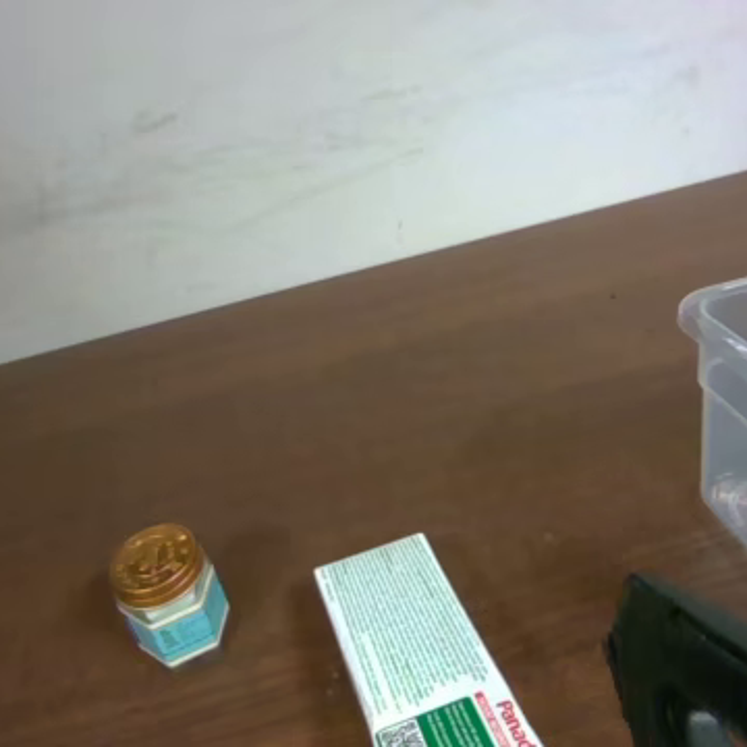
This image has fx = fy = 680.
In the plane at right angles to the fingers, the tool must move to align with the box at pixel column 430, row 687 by 4.8 cm right and 12.3 cm down.
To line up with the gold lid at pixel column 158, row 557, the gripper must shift left.
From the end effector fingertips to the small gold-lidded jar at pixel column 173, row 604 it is 19.8 cm.
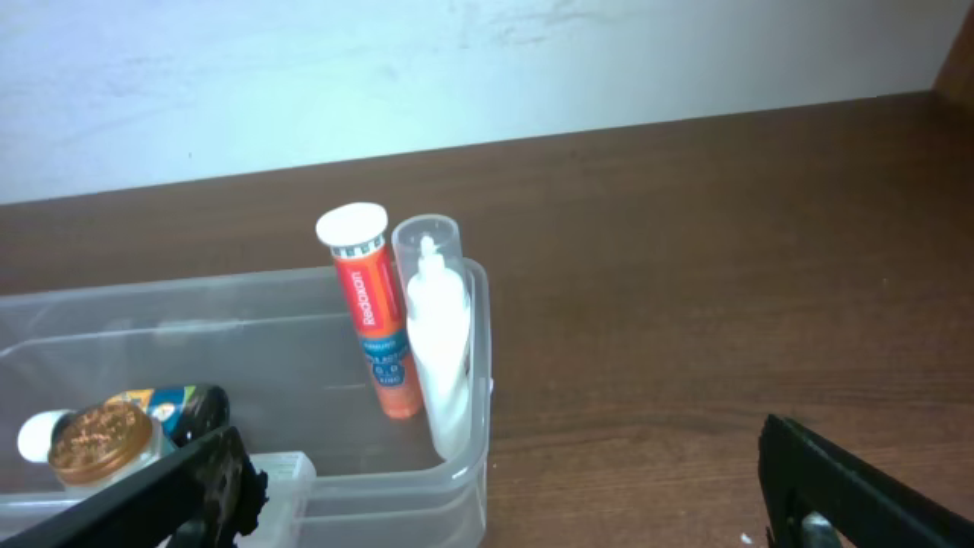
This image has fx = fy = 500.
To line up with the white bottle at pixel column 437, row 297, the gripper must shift left.
